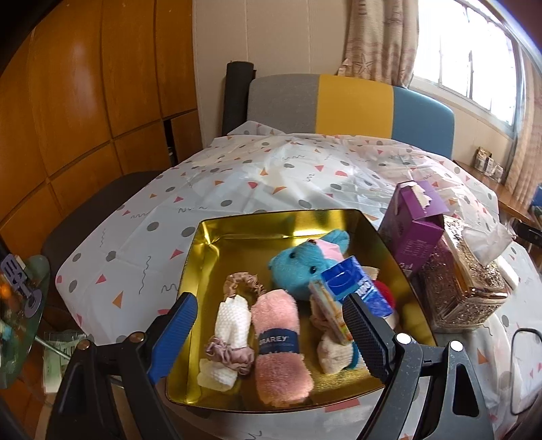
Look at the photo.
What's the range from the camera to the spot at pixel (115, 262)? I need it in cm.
33.2cm
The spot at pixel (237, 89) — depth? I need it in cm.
97.9cm
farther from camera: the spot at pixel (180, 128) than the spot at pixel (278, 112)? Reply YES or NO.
YES
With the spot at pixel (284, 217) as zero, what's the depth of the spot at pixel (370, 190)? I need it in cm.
15.8cm
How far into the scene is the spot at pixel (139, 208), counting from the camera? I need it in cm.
48.7cm
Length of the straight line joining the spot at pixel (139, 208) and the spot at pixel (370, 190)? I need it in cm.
62.9cm
